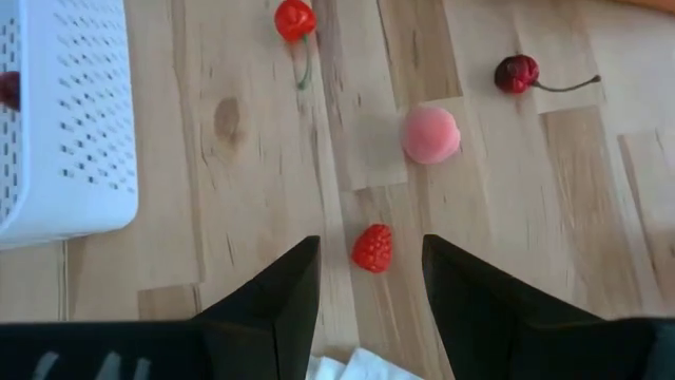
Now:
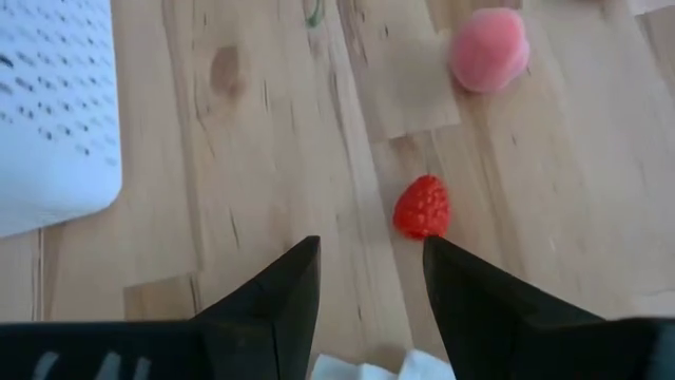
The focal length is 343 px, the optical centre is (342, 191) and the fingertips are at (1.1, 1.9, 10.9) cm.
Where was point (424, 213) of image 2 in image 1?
[374, 254]
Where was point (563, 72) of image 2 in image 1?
[486, 151]
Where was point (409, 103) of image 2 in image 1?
[371, 163]
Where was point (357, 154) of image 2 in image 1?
[328, 198]
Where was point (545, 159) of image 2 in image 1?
[465, 216]
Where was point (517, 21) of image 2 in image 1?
[450, 118]
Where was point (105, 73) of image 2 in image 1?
[126, 115]
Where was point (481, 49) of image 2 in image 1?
[423, 138]
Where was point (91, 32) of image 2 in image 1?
[117, 81]
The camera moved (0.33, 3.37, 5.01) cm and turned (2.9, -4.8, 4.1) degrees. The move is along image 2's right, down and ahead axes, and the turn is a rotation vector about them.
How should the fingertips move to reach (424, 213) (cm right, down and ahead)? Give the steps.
In image 1: (374, 254)
Lens distortion: small
Corrected for the turn = (374, 254) rotated by (-2.9, 4.8, -4.1) degrees = (409, 269)
Parallax in y = 269 − 213 = 56 px
Pixels from centre = 269 − 191 = 78 px
Depth = (focal length × move down − pixels from centre × move ahead) / parallax = (343 × 3.37 − 78 × 5.01) / 56 = (1155.91 − 390.78) / 56 = 765.13 / 56 = 13.7 cm
Right of the camera = (x − centre x) × depth / focal length = (424 − 342) × 13.7 / 343 = 3.3 cm
Down from the camera = (y − centre y) × depth / focal length = (213 − 191) × 13.7 / 343 = 0.9 cm
Offset = (right, down, depth) − fingertips = (3.3, 0.9, 13.7) − (1.1, 1.9, 10.9) = (2.2, -1.0, 2.8) cm
Between the fingers? no
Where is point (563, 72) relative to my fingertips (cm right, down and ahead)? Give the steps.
In image 1: (486, 151)
Lens distortion: small
Corrected for the turn = (486, 151) rotated by (-2.9, 4.8, -4.1) degrees = (517, 156)
Parallax in y = 156 − 72 = 84 px
Pixels from centre = 156 − 191 = -35 px
Depth = (focal length × move down − pixels from centre × move ahead) / parallax = (343 × 3.37 − (-35) × 5.01) / 84 = (1155.91 − (-175.35)) / 84 = 1331.26 / 84 = 15.8 cm
Right of the camera ≈ 10.4 cm
Down from the camera ≈ -5.5 cm
Offset = (right, down, depth) − fingertips = (10.4, -5.5, 15.8) − (1.1, 1.9, 10.9) = (9.3, -7.4, 4.9) cm
Between the fingers? no
